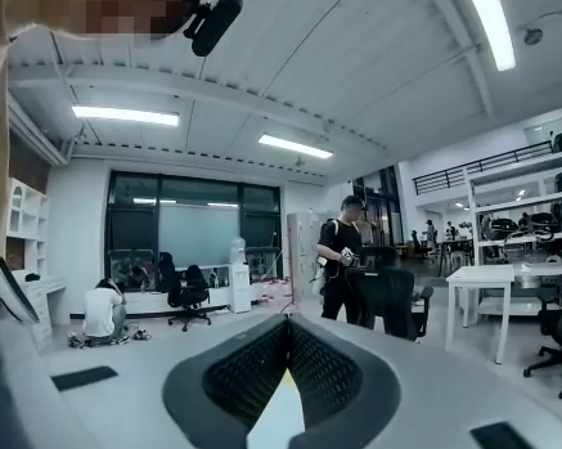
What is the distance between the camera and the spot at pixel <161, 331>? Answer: Somewhere near 260.0 cm.
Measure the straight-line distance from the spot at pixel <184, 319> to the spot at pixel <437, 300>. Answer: My estimate is 451.8 cm.
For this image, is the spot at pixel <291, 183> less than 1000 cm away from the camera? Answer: yes
